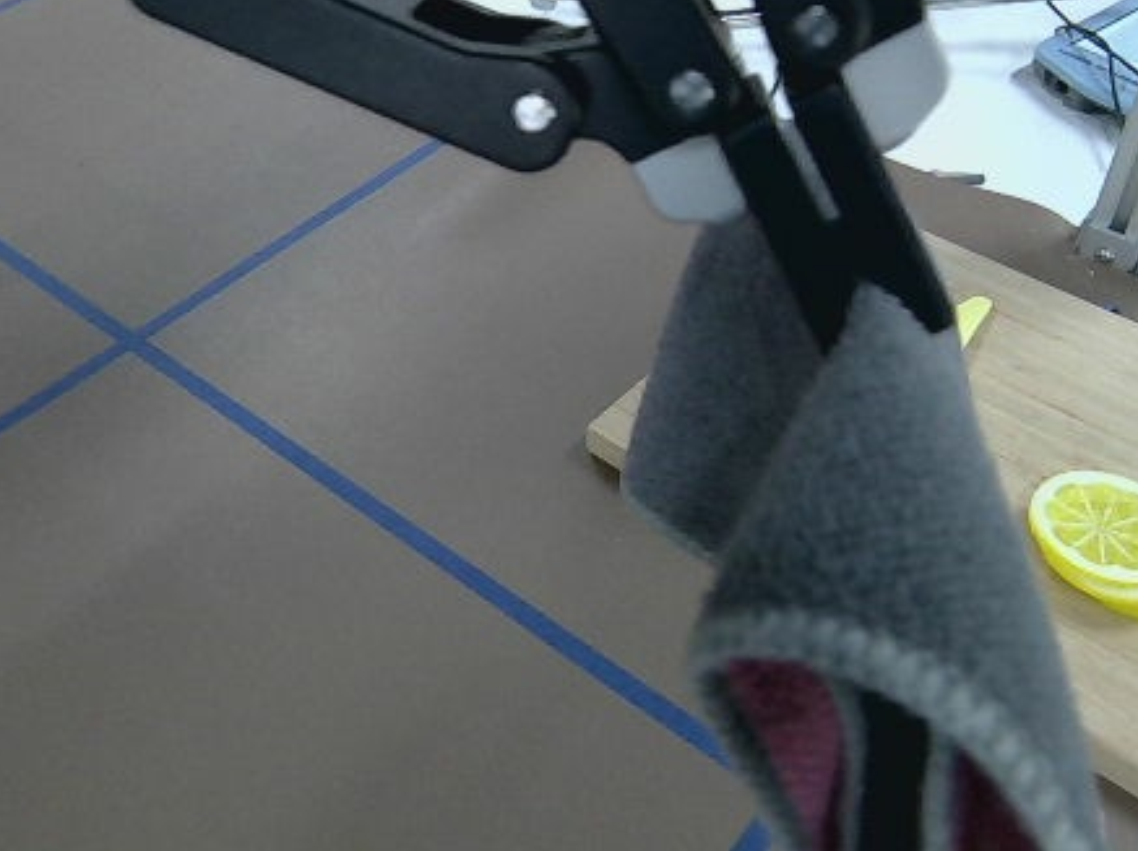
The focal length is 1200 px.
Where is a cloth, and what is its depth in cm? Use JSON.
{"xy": [876, 664], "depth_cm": 12.6}
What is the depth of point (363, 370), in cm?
62.3
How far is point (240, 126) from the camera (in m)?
0.80
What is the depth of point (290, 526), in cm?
54.7
